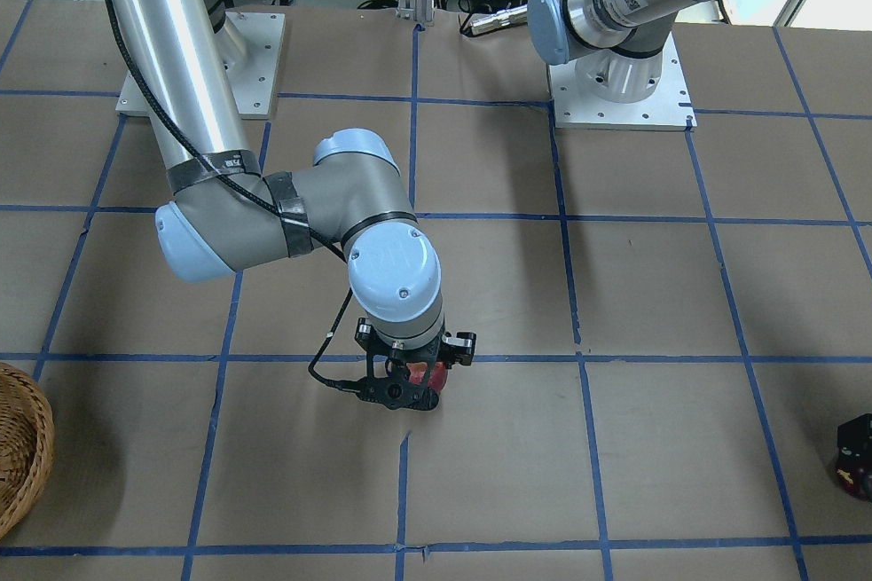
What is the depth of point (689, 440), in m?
0.817
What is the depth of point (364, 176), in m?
0.567
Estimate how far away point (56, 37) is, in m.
1.124
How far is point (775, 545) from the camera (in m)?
0.754
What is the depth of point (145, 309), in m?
0.870
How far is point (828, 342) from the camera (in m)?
0.898
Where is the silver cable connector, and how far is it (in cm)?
(497, 20), 117.1 cm
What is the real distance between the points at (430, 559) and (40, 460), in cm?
45.8
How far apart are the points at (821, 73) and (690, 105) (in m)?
0.291
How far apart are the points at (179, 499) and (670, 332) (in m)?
0.687
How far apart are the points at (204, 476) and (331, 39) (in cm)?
79.4
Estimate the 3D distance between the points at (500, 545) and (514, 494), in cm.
6.1
